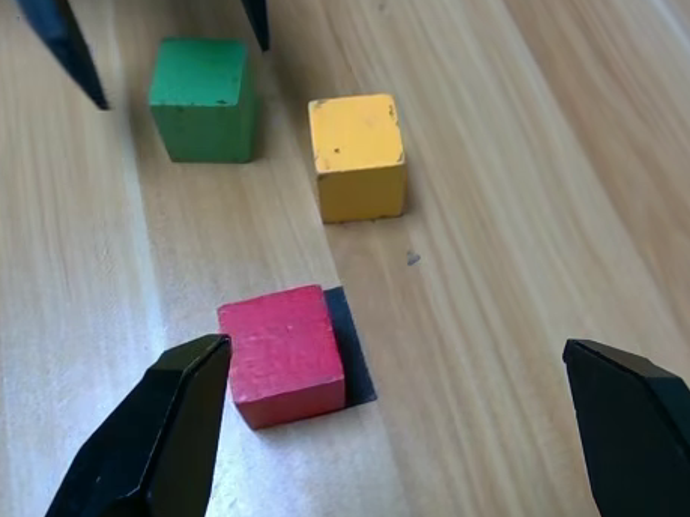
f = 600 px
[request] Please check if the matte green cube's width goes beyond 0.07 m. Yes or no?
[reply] no
